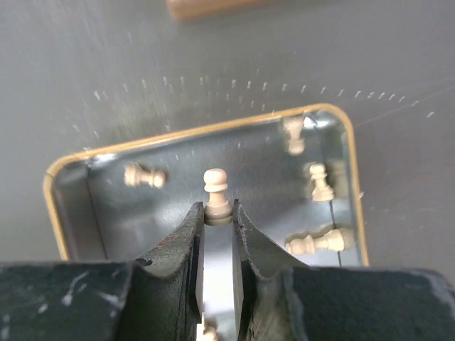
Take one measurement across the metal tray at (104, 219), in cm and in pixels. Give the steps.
Actual size ≈ 18.1 cm
Edges: (50, 218), (357, 182)
Size in the image = √((357 - 50)² + (218 - 182)²) = 309 px
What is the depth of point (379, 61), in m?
0.215
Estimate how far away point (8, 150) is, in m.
0.207
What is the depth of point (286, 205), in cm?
22.0
